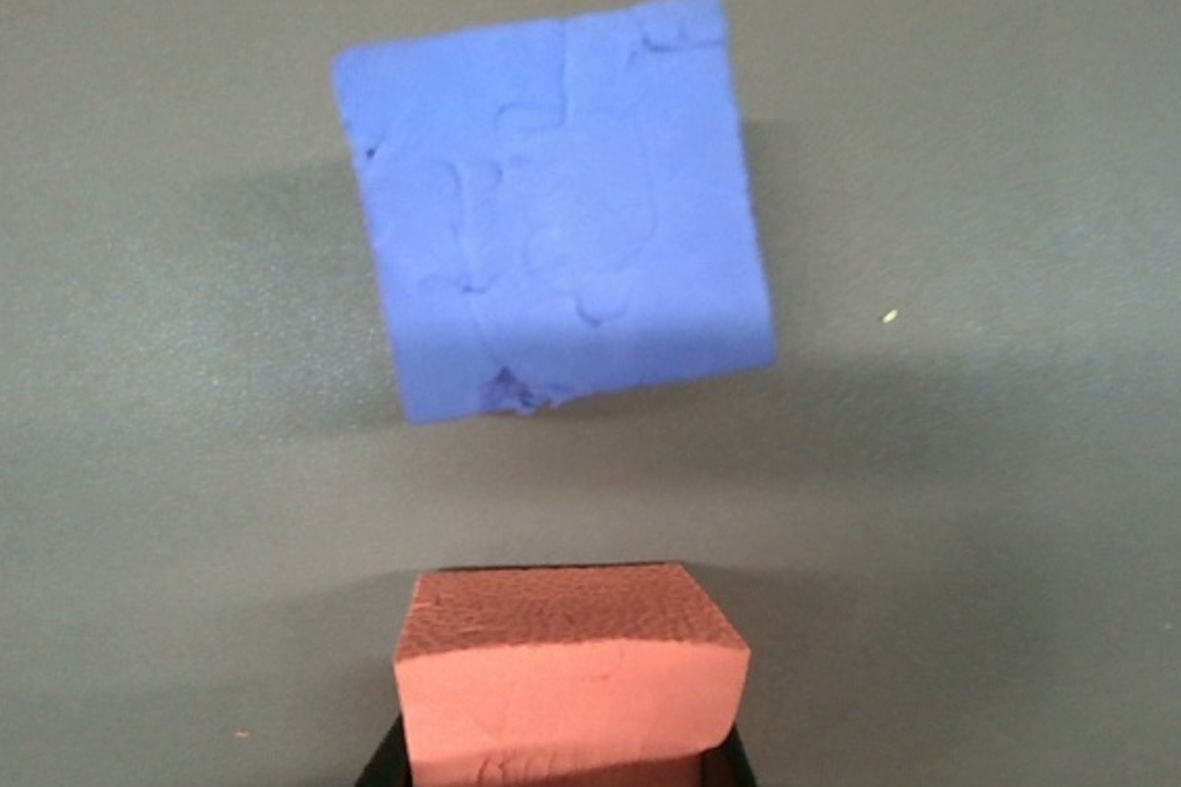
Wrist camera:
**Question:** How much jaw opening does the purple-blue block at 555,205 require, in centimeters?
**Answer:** The purple-blue block at 555,205: about 6.0 cm.

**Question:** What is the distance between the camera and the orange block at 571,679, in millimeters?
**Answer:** I'd say 132 mm.

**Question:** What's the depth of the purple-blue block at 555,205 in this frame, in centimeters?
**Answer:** I'd estimate 12.7 cm.

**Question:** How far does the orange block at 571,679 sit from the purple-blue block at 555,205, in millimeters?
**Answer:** Around 76 mm.

